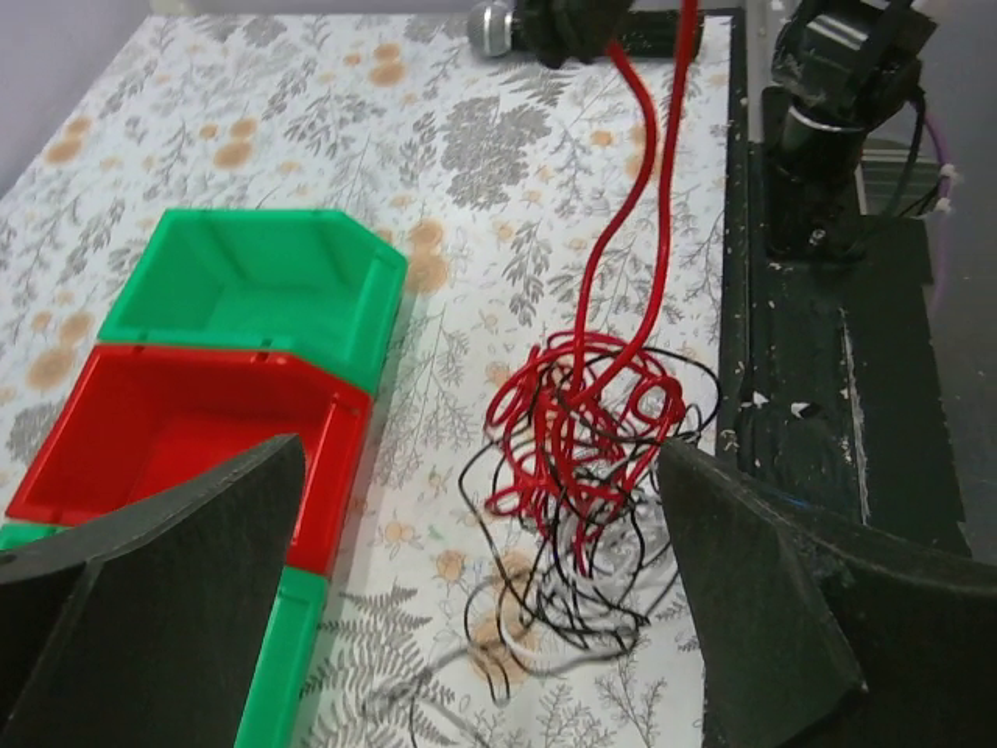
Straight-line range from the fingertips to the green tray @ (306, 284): 39.4 centimeters.
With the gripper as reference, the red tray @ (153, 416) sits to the left.
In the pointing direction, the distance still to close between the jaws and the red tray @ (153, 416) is 17.9 centimeters.
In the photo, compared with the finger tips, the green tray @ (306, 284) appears higher.
